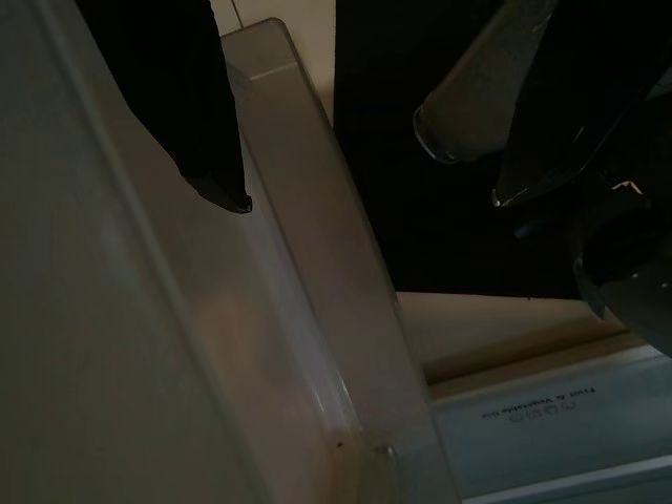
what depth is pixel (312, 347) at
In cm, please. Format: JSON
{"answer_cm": 39.5}
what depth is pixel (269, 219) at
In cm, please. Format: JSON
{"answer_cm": 37.4}
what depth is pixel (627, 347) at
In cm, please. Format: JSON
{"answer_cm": 61.5}
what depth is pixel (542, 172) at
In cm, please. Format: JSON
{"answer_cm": 8.8}
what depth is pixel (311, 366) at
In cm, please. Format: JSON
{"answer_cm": 39.4}
